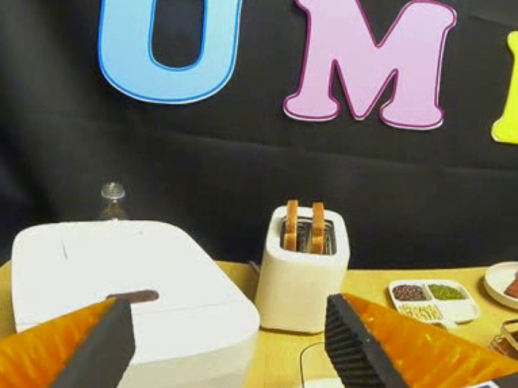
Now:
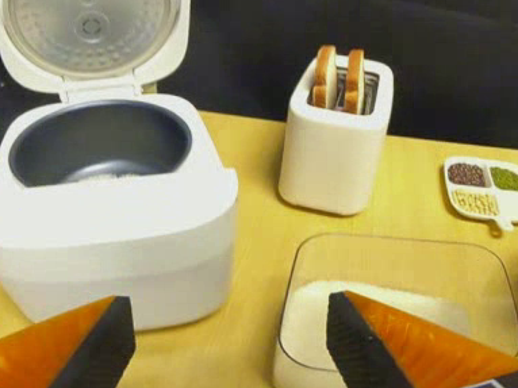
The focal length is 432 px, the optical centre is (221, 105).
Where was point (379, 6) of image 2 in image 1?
[325, 160]
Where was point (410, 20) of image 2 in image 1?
[351, 171]
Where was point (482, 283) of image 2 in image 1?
hidden
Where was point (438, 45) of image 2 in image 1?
[375, 190]
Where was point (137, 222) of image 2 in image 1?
[189, 349]
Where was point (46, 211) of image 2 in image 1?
hidden
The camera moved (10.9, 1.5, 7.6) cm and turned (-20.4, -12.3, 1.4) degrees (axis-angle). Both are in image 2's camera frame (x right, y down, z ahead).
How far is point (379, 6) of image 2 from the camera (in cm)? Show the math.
In image 1: (325, 160)
Lens distortion: too large to triangulate
Depth by eye: about 68.9 cm
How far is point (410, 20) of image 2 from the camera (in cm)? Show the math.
In image 1: (351, 171)
Lens distortion: too large to triangulate
Depth by eye: about 68.6 cm
